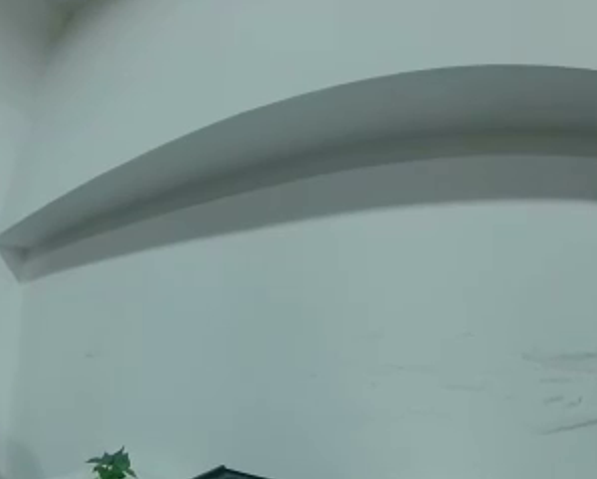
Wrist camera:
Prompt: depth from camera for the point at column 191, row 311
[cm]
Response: 61.4

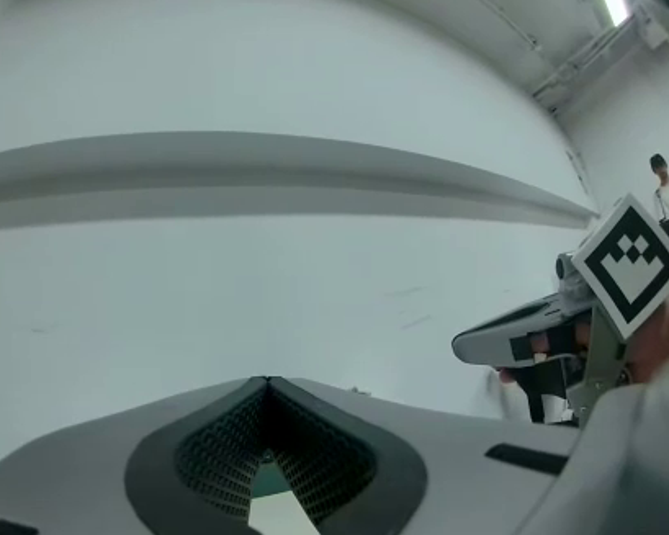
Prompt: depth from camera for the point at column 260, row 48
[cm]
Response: 62.5

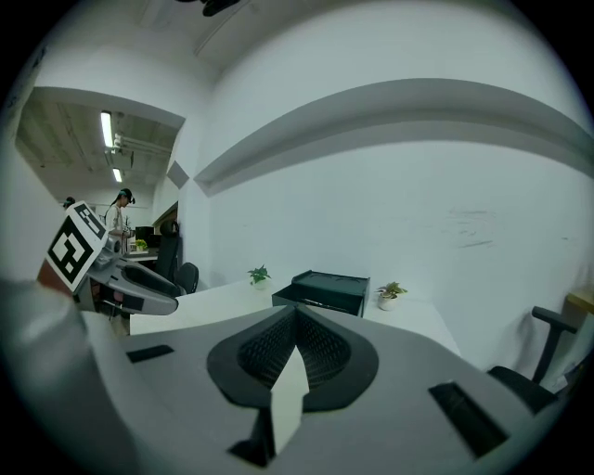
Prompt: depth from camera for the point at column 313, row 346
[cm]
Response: 7.4

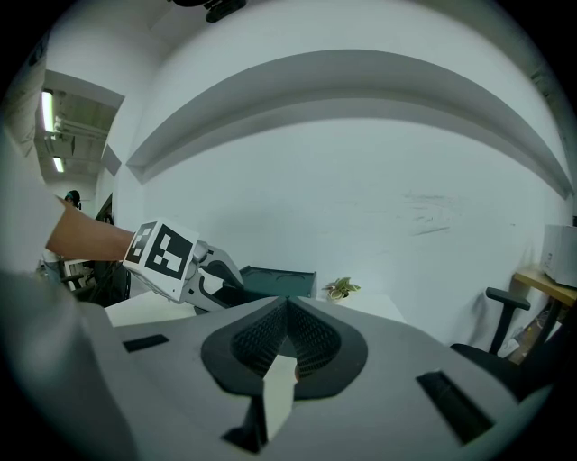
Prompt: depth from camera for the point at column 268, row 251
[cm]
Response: 45.3

